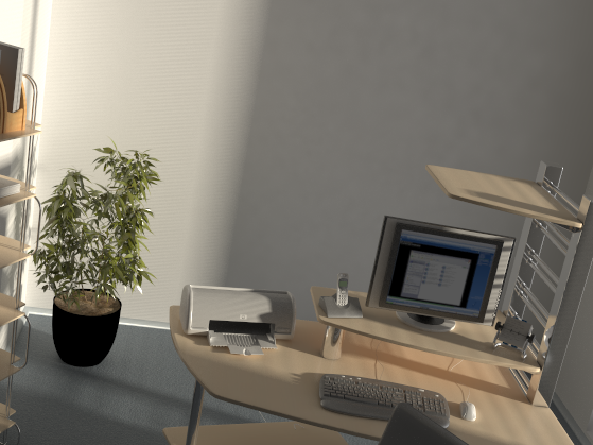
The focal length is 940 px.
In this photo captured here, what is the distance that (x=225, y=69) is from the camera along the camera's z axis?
4.91 meters

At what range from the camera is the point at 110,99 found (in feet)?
16.1

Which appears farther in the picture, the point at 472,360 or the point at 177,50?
the point at 177,50

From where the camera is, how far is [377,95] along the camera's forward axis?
16.5 feet

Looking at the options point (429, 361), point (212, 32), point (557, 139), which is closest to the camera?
point (429, 361)

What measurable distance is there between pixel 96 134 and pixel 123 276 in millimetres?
857

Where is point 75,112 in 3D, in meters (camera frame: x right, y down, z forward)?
(-1.13, -0.56, 4.92)

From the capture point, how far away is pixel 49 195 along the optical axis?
16.6 ft

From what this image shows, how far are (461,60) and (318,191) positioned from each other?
3.44ft

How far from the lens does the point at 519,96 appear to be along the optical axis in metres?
5.09

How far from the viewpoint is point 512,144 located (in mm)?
5176

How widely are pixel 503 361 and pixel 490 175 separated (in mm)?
766

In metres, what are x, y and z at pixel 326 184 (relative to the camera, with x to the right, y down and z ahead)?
(0.16, -0.21, 5.16)

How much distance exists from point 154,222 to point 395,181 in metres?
1.33

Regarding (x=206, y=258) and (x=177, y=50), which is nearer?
(x=177, y=50)

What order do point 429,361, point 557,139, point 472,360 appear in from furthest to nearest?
point 557,139 → point 429,361 → point 472,360

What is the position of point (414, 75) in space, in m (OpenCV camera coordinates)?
(0.63, -0.78, 5.01)

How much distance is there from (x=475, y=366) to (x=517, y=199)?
747mm

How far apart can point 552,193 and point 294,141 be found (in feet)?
5.55

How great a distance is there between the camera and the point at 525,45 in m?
5.00

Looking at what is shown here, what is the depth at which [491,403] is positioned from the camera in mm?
3509

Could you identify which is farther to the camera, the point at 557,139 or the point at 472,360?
the point at 557,139

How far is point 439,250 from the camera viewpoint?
3.58 m
